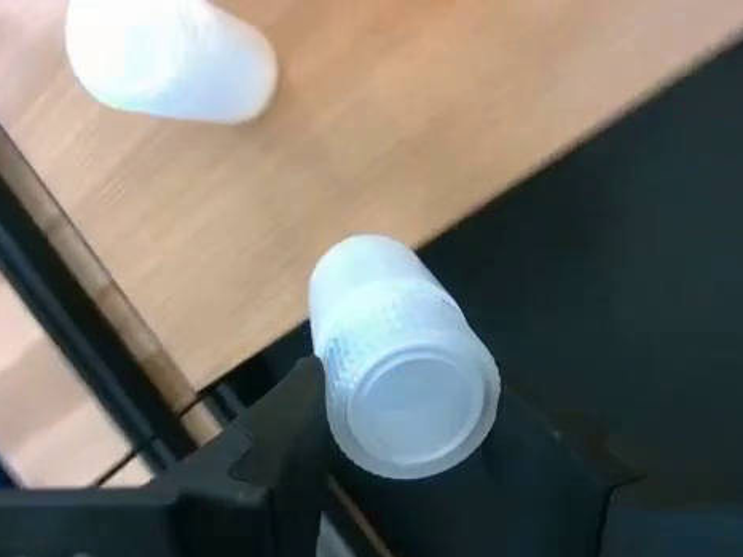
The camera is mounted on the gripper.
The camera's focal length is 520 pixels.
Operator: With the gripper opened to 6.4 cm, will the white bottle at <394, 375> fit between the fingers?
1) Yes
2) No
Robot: 1
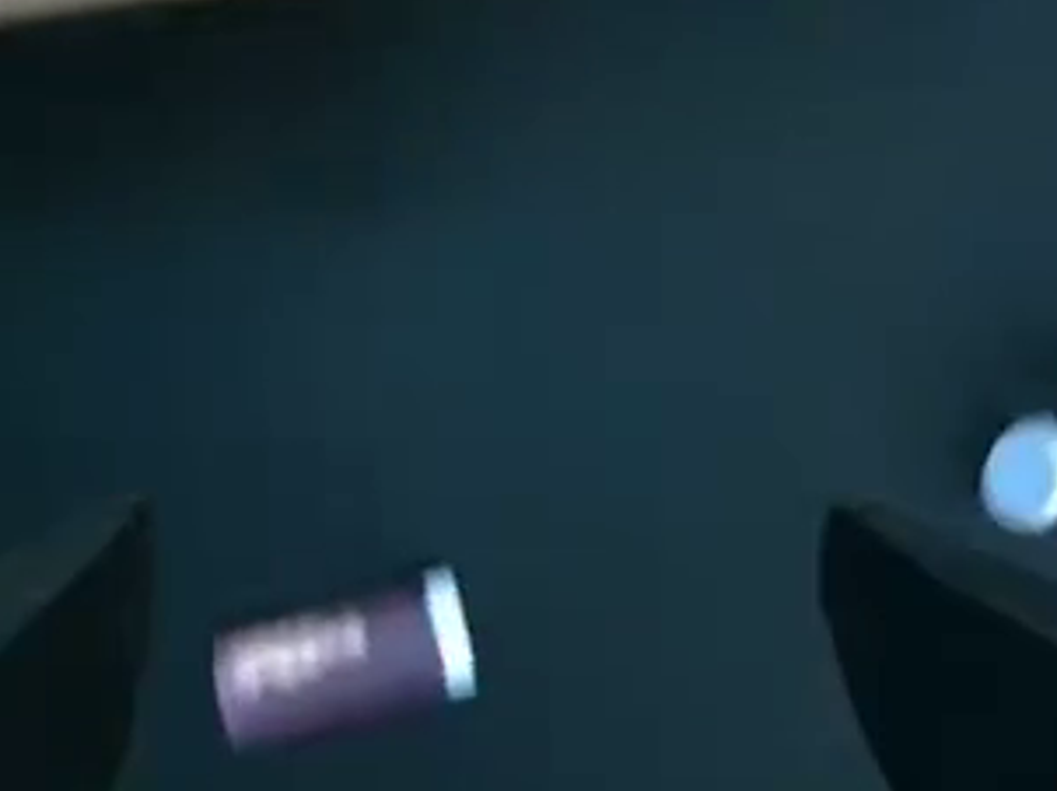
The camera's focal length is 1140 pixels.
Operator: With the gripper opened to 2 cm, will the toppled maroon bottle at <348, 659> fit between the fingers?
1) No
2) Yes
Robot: 1
